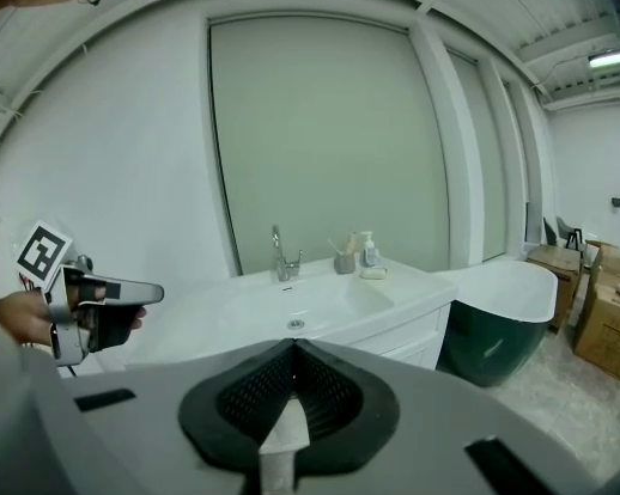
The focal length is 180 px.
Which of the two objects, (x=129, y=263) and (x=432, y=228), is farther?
(x=432, y=228)

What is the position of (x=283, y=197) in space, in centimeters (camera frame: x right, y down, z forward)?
(-14.4, -27.0, 95.4)

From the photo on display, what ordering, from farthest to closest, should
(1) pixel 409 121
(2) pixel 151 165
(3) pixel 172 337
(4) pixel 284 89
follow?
1. (1) pixel 409 121
2. (4) pixel 284 89
3. (2) pixel 151 165
4. (3) pixel 172 337

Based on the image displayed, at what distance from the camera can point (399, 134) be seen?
40.92 inches

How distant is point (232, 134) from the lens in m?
0.855

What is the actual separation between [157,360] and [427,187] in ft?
5.326

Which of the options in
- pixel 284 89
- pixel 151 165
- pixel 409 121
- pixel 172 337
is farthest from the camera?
pixel 409 121

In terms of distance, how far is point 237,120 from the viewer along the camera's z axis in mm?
847

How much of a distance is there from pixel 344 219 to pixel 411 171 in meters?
0.594

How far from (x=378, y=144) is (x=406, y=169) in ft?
0.817

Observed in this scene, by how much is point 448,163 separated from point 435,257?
726 mm

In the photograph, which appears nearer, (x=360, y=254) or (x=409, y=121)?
(x=360, y=254)

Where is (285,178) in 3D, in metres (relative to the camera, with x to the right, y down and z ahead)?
(-0.130, -0.374, 0.943)

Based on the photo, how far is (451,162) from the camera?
110.7 centimetres

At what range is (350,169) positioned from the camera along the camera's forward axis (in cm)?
100.6

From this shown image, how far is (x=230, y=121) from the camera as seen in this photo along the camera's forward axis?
0.841 m

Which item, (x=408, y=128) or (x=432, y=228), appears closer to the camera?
(x=408, y=128)

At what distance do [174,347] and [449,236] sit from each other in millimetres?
1738

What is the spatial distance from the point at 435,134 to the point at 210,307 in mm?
1773

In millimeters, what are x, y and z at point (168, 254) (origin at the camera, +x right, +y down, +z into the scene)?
(-687, 27, 734)

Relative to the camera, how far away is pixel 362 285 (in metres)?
0.719

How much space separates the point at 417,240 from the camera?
1175 millimetres

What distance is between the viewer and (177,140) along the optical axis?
26.40 inches
